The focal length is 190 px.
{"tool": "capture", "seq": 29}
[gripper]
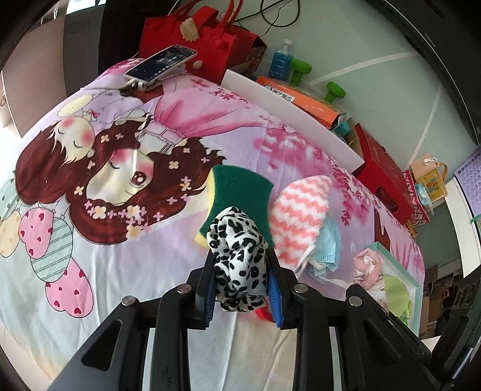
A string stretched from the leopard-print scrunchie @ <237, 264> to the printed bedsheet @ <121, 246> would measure 13.0 centimetres.
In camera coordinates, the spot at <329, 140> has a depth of 38.7 centimetres.
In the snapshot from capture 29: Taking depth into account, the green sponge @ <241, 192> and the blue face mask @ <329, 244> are 12.4 centimetres apart.
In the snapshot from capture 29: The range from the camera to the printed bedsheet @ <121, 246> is 15.2 centimetres.
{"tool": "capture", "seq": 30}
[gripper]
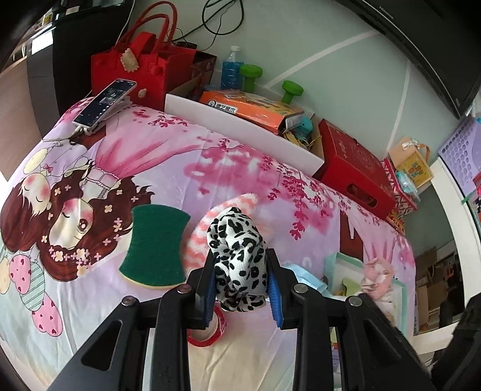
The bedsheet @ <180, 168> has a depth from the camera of 29.3 centimetres.
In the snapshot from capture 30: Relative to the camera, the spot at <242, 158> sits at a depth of 35.5 centimetres.
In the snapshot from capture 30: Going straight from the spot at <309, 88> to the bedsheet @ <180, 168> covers 54.3 centimetres.
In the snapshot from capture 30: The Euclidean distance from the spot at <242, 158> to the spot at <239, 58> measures 42.8 centimetres.
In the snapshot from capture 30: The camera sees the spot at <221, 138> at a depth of 37.5 centimetres.
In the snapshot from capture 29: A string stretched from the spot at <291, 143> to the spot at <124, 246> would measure 32.3 centimetres.
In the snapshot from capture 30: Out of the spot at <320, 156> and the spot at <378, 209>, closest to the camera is the spot at <320, 156>.
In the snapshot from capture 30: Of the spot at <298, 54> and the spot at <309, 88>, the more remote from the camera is the spot at <309, 88>.
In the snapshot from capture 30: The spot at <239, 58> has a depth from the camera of 47.8 centimetres.
